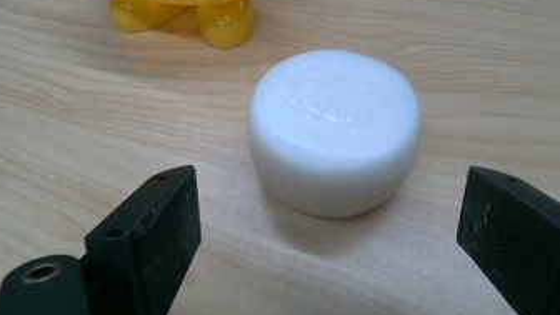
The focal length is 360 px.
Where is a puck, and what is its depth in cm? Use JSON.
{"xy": [334, 129], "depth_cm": 12.4}
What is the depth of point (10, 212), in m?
0.153
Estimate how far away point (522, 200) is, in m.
0.075
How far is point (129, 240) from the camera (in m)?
0.064
